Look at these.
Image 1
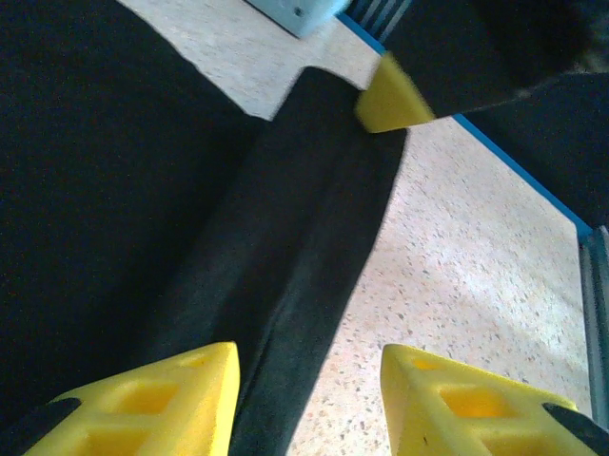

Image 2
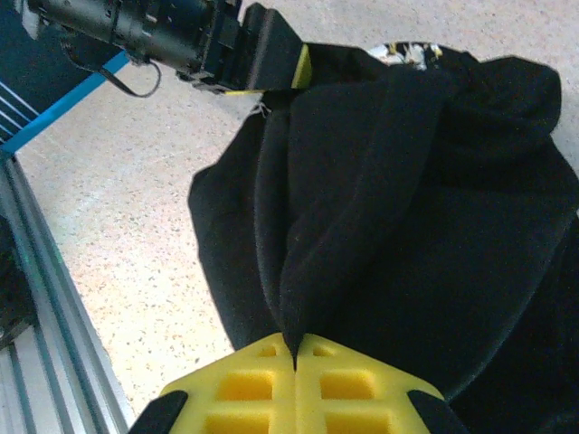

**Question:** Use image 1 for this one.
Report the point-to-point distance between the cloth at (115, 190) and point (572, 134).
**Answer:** 20.9 inches

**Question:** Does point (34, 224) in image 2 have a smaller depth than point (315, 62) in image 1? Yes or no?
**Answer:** no

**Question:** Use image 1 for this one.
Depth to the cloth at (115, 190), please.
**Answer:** 7.0 inches

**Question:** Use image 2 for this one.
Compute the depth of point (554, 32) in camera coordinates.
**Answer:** 13.3 inches

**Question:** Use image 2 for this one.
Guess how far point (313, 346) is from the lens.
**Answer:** 3.2 inches

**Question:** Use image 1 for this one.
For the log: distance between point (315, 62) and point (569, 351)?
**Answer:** 13.3 inches

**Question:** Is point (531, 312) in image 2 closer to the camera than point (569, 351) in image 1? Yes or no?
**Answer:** yes

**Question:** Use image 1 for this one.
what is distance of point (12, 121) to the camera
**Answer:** 6.8 inches

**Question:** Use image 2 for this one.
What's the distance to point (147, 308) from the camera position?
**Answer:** 12.6 inches

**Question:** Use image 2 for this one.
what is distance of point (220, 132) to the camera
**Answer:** 16.5 inches

